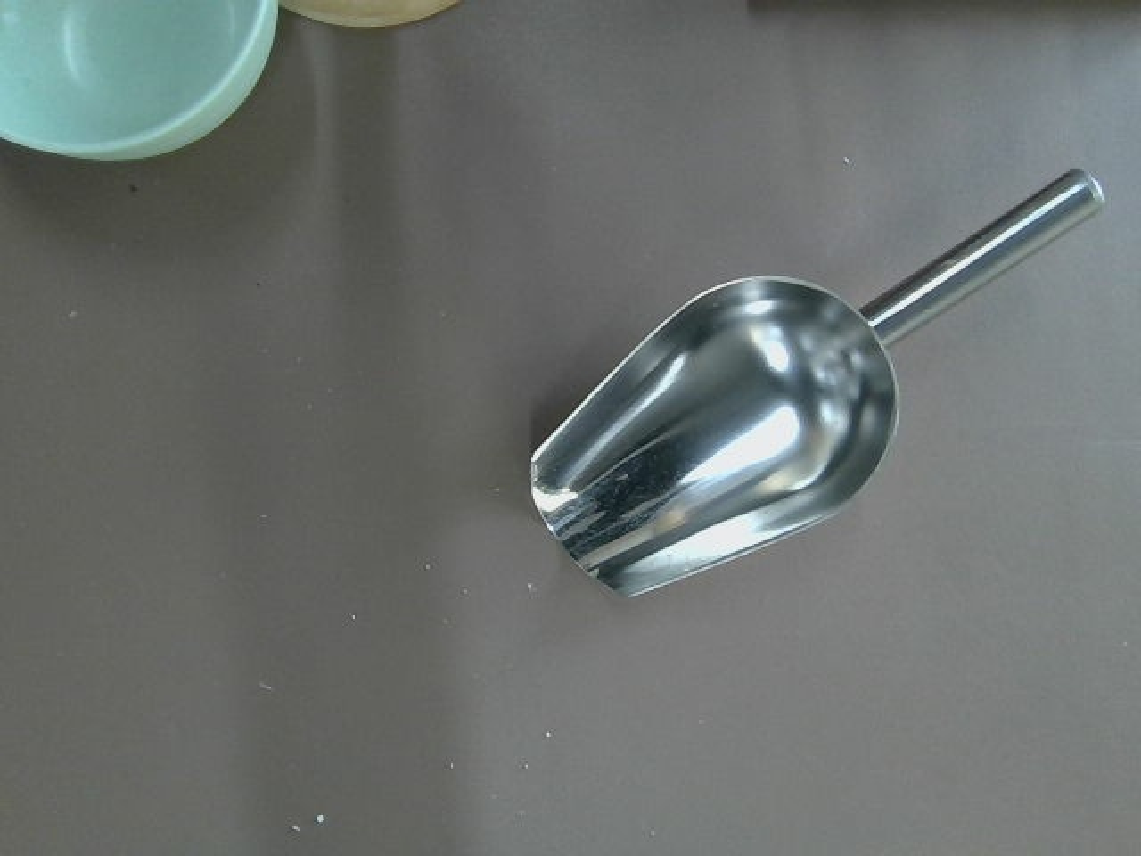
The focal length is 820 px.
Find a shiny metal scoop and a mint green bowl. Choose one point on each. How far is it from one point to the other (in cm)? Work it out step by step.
Shiny metal scoop: at (722, 437), depth: about 32.3 cm
Mint green bowl: at (125, 74), depth: about 33.6 cm
Difference across the image: about 28.3 cm
Depth difference = 33.6 - 32.3 = 1.3 cm
Total distance = sqrt(difference across the image^2 + depth difference^2) = sqrt(28.3^2 + 1.3^2) = 28.3 cm
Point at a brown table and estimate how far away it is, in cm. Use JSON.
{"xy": [270, 591], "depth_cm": 34.5}
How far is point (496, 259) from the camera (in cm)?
34.5
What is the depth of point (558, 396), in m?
0.35
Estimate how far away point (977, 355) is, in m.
0.35
